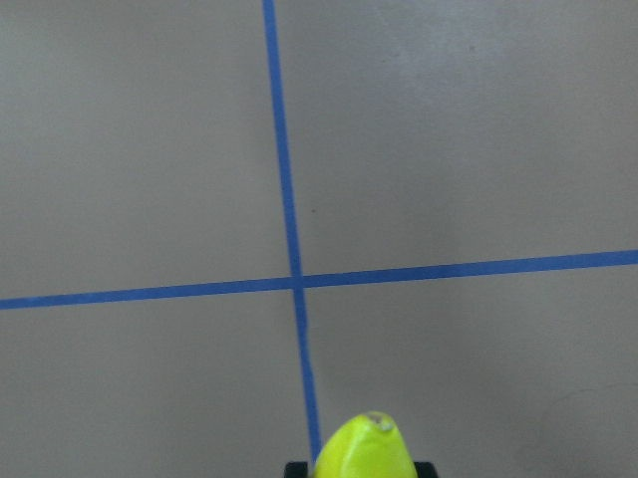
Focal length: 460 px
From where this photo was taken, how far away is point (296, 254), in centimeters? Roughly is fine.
38cm
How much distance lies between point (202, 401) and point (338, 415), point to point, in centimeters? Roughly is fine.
12cm
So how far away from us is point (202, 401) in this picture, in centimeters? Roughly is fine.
40cm
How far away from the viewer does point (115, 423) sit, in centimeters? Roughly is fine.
43cm
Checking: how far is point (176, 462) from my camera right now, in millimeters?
411mm
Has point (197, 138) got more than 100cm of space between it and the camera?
No
